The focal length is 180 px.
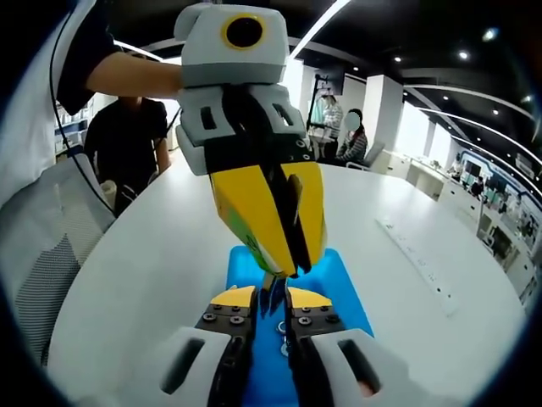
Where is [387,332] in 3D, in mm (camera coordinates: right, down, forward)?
(140, 151, 143)

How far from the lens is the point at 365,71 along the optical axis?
2.783 metres

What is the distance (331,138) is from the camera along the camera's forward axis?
7.288ft

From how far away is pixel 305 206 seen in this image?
0.077 m

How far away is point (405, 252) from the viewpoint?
28.3 centimetres

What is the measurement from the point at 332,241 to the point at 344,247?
2.4 cm

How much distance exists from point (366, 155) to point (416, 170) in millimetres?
1239

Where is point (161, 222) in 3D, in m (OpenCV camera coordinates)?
(-0.202, 0.025, 0.280)

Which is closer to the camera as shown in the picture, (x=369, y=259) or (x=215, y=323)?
(x=215, y=323)

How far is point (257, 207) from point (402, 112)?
521.8 centimetres

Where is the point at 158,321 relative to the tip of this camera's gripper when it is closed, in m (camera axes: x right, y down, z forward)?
(-0.125, 0.059, 0.008)

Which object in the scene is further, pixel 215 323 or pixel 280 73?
pixel 280 73

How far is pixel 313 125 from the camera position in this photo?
172.3 centimetres

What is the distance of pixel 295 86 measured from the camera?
340.8cm

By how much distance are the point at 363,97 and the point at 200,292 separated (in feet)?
16.099

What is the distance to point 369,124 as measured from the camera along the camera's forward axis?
10.726 ft

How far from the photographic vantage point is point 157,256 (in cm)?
21.2

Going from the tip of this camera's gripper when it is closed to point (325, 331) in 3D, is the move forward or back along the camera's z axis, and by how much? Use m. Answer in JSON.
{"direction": "back", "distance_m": 0.064}

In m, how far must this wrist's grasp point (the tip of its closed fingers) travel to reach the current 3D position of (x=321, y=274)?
0.103

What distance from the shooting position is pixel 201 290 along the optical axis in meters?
0.184

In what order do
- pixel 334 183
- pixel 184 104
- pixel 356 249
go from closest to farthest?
pixel 184 104 < pixel 356 249 < pixel 334 183

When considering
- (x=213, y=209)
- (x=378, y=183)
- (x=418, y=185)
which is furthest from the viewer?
(x=418, y=185)

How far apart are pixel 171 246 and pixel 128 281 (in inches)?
3.60

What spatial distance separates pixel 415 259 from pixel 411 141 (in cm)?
509.4

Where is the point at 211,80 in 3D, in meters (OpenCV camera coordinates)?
(-0.042, -0.089, 0.096)

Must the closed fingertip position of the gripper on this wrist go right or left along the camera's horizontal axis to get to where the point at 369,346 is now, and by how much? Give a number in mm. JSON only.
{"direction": "right", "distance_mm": 32}

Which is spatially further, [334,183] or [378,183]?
[378,183]
